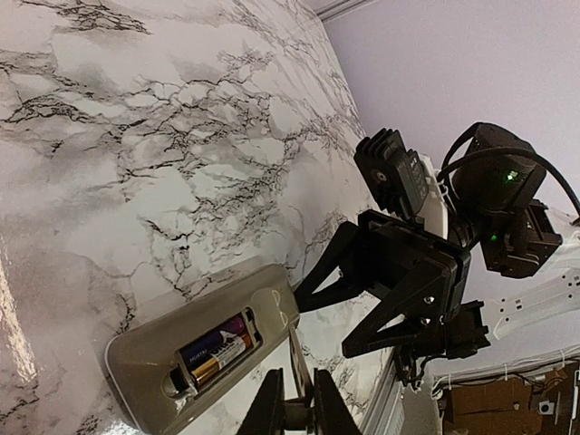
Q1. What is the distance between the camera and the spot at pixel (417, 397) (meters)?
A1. 0.499

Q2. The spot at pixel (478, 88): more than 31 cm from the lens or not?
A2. yep

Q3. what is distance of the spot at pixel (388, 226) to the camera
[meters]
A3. 0.229

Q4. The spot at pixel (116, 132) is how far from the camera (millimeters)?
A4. 134

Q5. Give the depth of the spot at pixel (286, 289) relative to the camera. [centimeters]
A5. 19.8

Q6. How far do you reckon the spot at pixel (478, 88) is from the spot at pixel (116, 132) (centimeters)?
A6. 71.6

